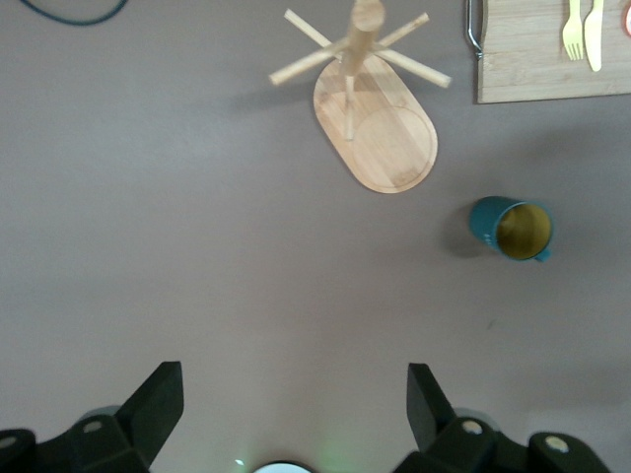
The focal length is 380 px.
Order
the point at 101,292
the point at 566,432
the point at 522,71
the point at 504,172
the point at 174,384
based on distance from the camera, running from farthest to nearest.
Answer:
the point at 566,432 → the point at 101,292 → the point at 504,172 → the point at 522,71 → the point at 174,384

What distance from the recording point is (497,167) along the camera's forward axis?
23.15 inches

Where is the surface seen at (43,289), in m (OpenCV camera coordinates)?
(-0.461, 0.081, 0.635)

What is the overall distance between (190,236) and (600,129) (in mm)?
655

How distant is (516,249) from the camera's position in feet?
1.852

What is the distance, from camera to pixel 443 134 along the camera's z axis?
0.578 metres

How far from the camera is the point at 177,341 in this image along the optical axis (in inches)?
25.78

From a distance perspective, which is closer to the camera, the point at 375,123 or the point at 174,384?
the point at 174,384

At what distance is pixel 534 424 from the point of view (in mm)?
684

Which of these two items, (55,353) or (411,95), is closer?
(411,95)

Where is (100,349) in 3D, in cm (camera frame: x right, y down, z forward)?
(-38.0, 18.9, 65.9)

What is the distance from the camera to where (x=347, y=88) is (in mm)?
446

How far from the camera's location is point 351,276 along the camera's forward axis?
24.69 inches

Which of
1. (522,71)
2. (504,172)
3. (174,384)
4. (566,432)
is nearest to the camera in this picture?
(174,384)

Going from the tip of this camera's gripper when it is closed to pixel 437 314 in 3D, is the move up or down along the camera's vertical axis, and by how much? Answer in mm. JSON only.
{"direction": "down", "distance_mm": 62}

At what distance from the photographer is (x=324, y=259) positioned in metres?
0.621

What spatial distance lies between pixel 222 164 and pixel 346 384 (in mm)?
429

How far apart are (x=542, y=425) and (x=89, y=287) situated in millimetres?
831

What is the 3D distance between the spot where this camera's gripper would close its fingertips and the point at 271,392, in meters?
0.556

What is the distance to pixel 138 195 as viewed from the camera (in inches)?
23.66

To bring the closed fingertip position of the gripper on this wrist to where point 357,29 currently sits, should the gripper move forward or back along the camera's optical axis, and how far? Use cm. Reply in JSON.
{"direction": "forward", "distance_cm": 12.1}

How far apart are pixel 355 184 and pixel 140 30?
0.387m

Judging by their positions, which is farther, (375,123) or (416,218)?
(416,218)

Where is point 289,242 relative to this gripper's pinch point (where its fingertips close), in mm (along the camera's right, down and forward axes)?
(-37, -59, 451)

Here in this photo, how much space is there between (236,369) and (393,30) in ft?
1.959

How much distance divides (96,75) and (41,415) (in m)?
0.602

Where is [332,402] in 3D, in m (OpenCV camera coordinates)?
(0.025, 0.288, 0.678)
